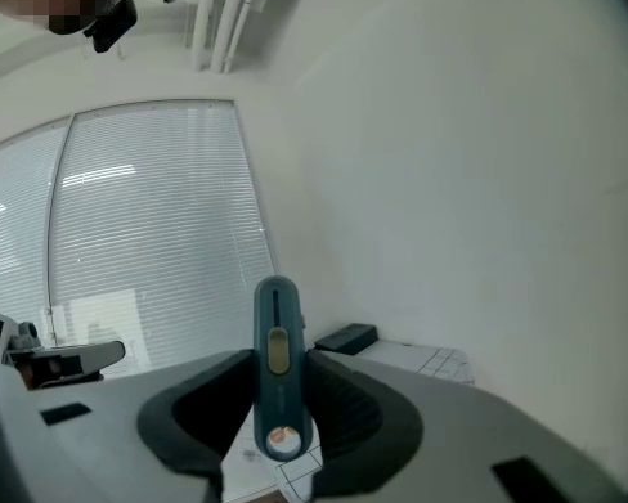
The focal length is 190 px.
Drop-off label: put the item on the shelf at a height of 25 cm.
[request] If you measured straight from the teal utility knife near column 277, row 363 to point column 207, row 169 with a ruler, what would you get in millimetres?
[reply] about 1064mm
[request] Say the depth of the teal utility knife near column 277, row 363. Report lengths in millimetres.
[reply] about 99mm
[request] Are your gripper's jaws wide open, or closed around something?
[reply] Closed around something
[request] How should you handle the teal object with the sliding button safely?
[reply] Hold it by its body and avoid pushing the slider, in case a blade comes out.
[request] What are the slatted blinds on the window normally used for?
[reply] Blocking light and giving privacy
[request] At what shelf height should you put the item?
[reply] 25 cm
